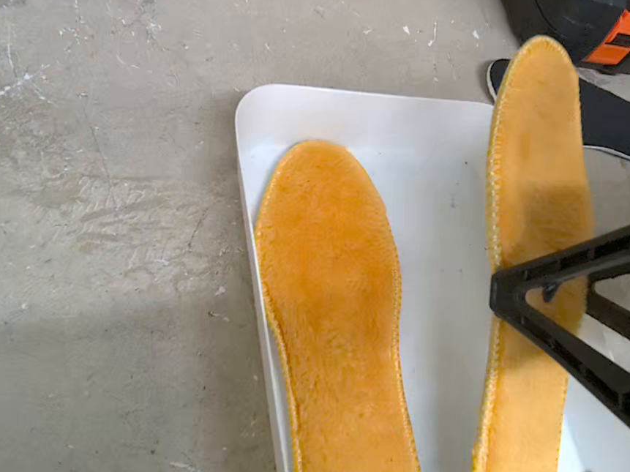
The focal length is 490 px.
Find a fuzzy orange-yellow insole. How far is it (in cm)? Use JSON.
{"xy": [326, 252], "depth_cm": 25.5}
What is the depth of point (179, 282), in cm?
23.5
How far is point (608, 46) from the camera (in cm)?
42.2
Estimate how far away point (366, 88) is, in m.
0.342
